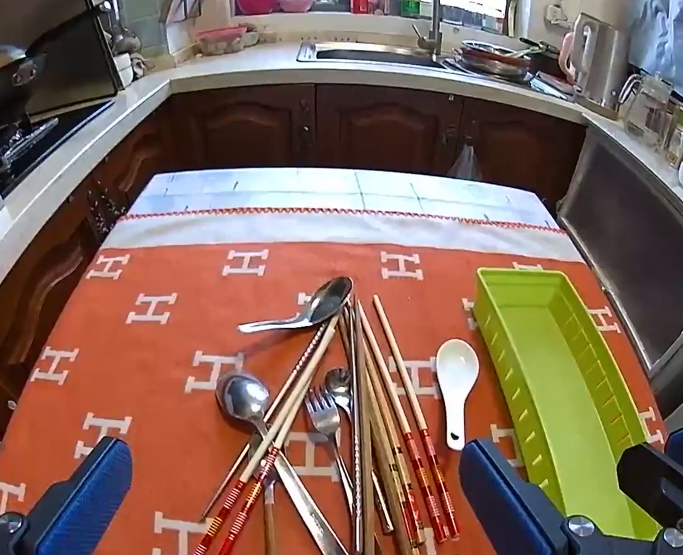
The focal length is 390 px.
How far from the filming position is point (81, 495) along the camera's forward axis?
64 mm

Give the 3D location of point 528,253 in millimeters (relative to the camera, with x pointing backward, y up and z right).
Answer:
(-487, 39, 254)

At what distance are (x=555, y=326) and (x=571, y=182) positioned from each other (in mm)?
792

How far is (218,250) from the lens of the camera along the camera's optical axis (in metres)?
0.44

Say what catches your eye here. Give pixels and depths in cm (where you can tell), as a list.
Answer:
- grey appliance (661, 262)
- empty green tray (547, 383): 32.9 cm
- fork (325, 414): 27.7 cm
- sink (376, 54): 109.4 cm
- table (294, 193): 55.5 cm
- white ceramic spoon (456, 383): 31.9 cm

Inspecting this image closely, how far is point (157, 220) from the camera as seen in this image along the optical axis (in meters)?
0.49

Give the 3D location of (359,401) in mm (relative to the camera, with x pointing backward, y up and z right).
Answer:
(-295, -97, 15)

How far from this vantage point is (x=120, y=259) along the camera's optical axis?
0.42 m

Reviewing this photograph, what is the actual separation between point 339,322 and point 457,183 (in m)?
0.39

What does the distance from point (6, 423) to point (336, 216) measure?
501 mm

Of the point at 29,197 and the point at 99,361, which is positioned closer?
the point at 99,361

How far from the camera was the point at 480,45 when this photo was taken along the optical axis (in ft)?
3.33

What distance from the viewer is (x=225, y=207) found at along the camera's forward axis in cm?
52.0

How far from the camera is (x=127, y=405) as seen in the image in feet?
0.93

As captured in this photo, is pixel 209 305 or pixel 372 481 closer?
pixel 372 481

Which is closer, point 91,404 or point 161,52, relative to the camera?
point 91,404

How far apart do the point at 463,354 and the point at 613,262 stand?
728 mm

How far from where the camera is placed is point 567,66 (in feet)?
3.28
